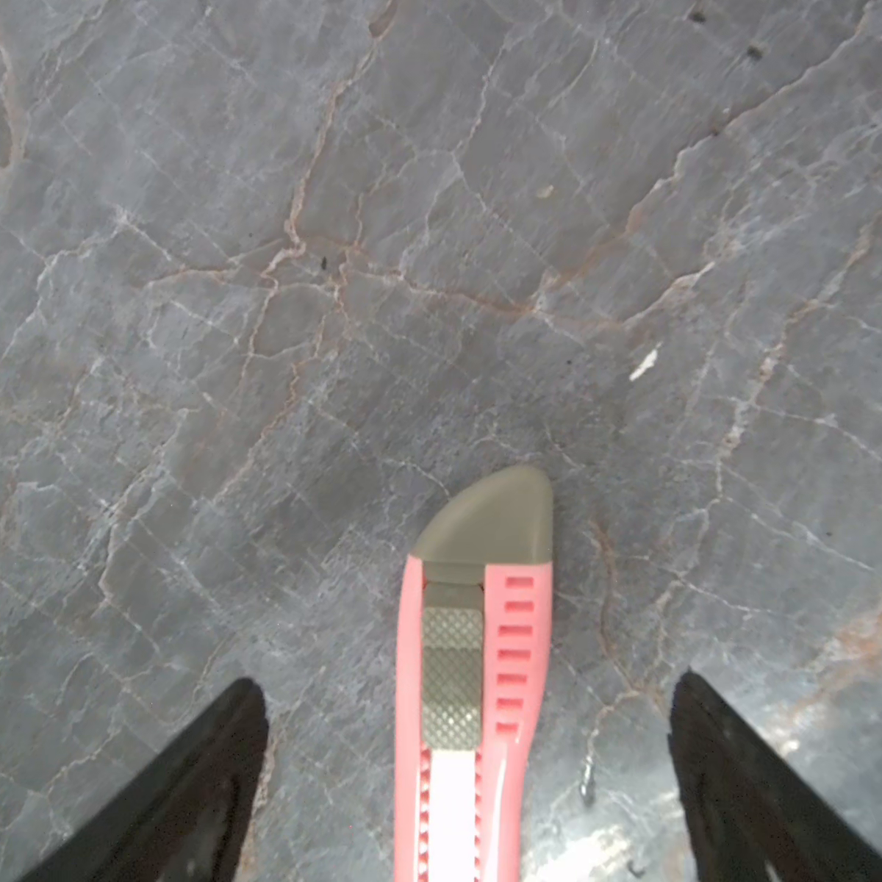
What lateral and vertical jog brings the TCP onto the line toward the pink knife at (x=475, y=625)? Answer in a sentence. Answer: For a straight-on approach to the pink knife at (x=475, y=625), shift the end effector 0.4 cm right and 0.4 cm up.
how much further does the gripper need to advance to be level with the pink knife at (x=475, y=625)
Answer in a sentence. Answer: Along the tool axis, the pink knife at (x=475, y=625) sits beyond the tool tip by 1.7 cm.
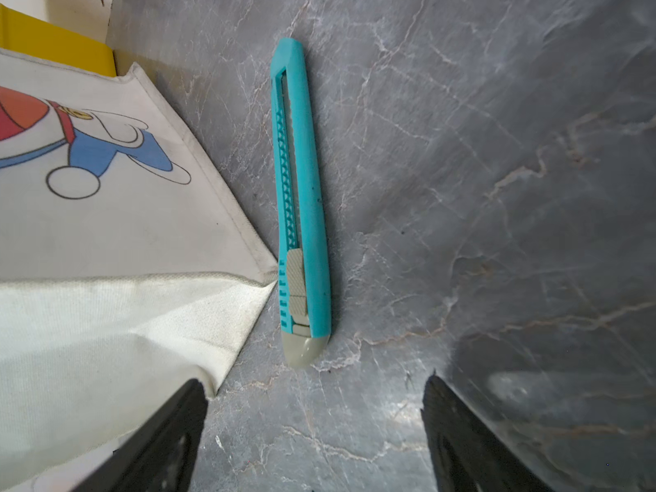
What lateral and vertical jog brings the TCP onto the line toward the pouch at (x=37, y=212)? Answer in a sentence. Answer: For a straight-on approach to the pouch at (x=37, y=212), shift the end effector 12.2 cm left and 4.3 cm up.
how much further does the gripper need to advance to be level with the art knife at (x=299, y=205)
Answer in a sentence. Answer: Along the tool axis, the art knife at (x=299, y=205) sits beyond the tool tip by 6.6 cm.
